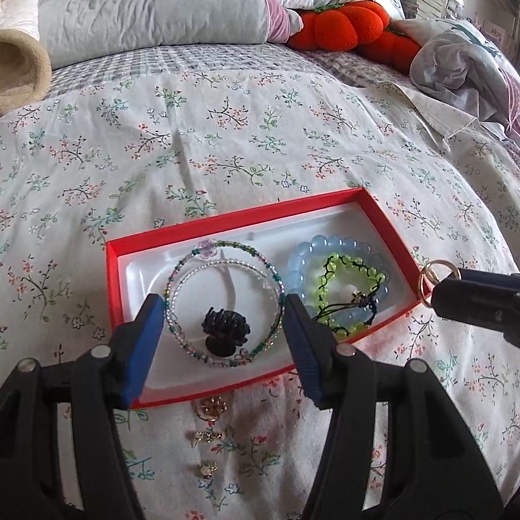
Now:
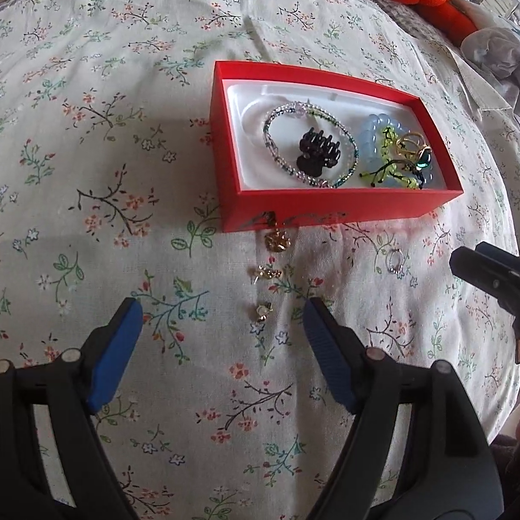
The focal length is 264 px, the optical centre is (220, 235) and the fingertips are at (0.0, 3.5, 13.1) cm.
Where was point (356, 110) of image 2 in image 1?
[284, 239]
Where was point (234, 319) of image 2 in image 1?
[181, 477]
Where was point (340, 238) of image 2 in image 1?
[282, 391]
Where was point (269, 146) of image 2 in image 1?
[174, 332]
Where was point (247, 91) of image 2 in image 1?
[149, 263]
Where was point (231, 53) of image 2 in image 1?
[152, 192]
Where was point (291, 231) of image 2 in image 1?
[226, 396]
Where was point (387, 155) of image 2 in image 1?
[321, 299]
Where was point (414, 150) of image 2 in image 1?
[363, 263]
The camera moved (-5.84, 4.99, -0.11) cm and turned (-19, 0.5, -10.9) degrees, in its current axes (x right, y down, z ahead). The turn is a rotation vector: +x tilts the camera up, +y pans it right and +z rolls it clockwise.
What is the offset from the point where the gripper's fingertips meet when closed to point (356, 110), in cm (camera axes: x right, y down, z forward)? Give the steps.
In image 1: (284, 239)
Lens distortion: too large to triangulate
Depth ≈ 15.9 cm
Right of the camera ≈ 10.0 cm
Down from the camera ≈ -9.1 cm
From the fingertips = (right, down, depth) - fingertips = (10.0, -9.1, 15.9) - (0.0, 3.5, 13.1) = (10.0, -12.6, 2.8) cm
Between the fingers? no
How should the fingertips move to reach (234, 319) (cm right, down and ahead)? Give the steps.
In image 1: (181, 477)
Lens distortion: too large to triangulate
Depth ≈ 15.2 cm
Right of the camera ≈ 0.8 cm
Down from the camera ≈ 5.1 cm
From the fingertips = (right, down, depth) - fingertips = (0.8, 5.1, 15.2) - (0.0, 3.5, 13.1) = (0.8, 1.6, 2.1) cm
Between the fingers? no
